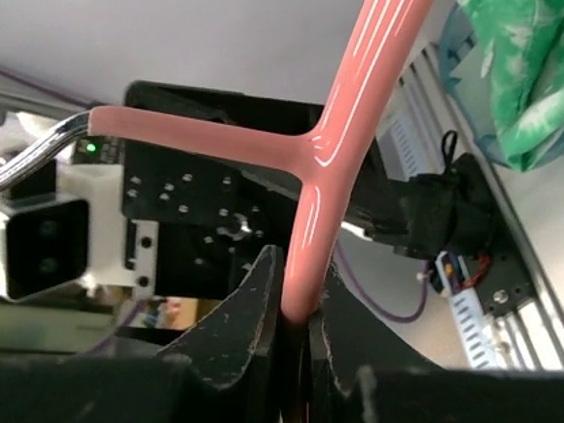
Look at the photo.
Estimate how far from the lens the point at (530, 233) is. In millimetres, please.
Estimated at 554 millimeters.
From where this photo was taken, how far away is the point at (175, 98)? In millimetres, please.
The camera is 209 millimeters from the point at (175, 98).
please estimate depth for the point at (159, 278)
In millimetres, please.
Depth: 258 millimeters.
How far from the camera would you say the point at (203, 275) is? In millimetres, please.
Roughly 259 millimeters.
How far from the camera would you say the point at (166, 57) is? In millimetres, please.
727 millimeters from the camera.
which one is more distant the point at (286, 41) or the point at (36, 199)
The point at (286, 41) is deeper.
